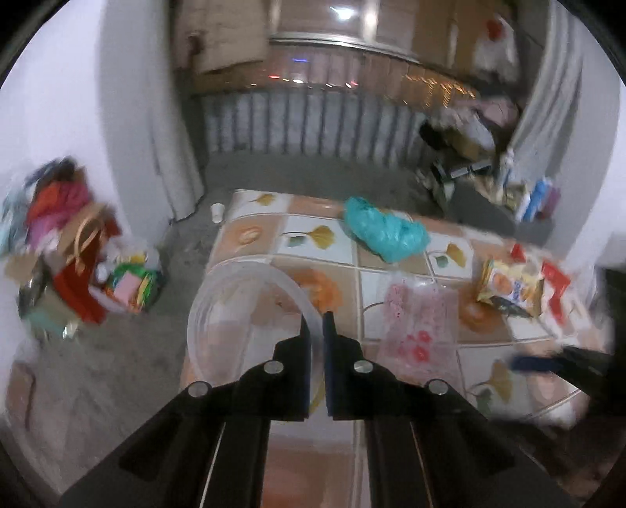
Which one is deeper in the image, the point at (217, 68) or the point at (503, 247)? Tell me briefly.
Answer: I think the point at (217, 68).
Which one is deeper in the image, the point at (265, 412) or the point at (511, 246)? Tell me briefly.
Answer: I think the point at (511, 246).
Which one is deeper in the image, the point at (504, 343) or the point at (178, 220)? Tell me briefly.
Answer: I think the point at (178, 220).
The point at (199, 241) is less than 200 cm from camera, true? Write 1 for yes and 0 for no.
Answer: 1
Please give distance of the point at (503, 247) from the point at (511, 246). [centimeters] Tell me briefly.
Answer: approx 3.2 cm
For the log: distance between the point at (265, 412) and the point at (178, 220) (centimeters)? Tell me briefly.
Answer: 122.7 cm or so.
